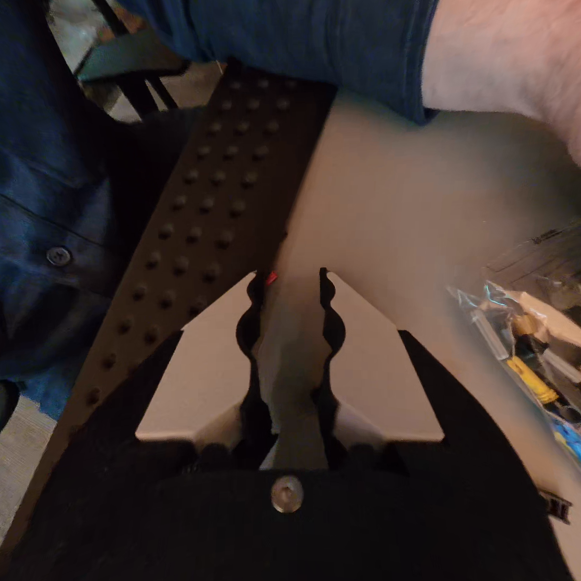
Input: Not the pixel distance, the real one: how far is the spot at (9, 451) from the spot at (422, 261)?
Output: They're about 155.8 centimetres apart.
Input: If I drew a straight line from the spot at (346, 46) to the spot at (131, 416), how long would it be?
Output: It comes to 20.0 centimetres.
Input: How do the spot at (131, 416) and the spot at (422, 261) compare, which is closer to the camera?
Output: Pretty sure it's the spot at (131, 416).
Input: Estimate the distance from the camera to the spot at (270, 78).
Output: I'd say 21.6 centimetres.
